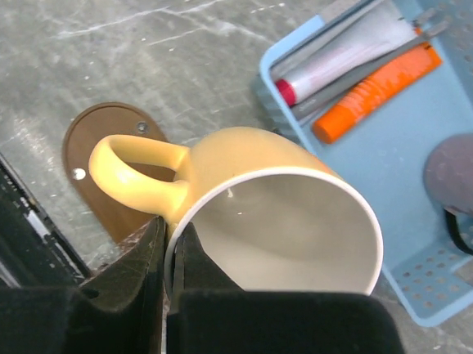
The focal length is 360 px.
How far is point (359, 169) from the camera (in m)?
0.386
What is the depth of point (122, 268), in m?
0.091
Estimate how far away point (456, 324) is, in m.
0.425
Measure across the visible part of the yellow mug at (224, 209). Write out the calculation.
Actual size ≈ 8.6 cm
Endpoints: (136, 209), (372, 211)
Apparent size = √((372 − 136)² + (211 − 209)²) = 236 px
